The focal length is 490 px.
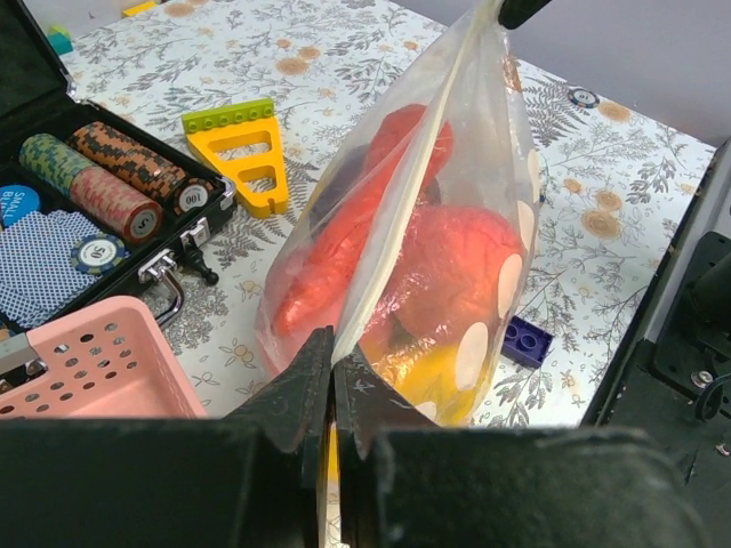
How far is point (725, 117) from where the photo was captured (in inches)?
24.96

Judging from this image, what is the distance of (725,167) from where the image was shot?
23.35 inches

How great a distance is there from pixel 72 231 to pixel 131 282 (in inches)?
3.14

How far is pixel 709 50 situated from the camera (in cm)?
60.1

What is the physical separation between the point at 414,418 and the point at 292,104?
538 millimetres

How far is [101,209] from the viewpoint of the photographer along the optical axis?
0.387m

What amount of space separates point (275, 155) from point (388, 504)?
1.579ft

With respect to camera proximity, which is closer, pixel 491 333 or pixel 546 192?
pixel 491 333

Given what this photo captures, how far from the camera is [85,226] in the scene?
38.9cm

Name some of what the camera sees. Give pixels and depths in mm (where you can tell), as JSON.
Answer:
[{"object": "food", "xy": [447, 270], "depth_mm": 208}, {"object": "zipper", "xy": [418, 170]}]

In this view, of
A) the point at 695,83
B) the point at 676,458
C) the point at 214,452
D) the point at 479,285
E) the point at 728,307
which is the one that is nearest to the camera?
the point at 214,452

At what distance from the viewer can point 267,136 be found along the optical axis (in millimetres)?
512

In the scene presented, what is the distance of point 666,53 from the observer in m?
0.625

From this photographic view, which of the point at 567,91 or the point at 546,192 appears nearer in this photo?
the point at 546,192

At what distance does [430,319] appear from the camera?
196 mm

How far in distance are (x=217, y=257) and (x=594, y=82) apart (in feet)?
1.879

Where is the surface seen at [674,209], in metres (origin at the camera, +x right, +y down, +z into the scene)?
(0.327, -0.068, 0.536)

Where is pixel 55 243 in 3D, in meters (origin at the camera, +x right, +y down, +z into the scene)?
(-0.245, -0.024, 0.373)
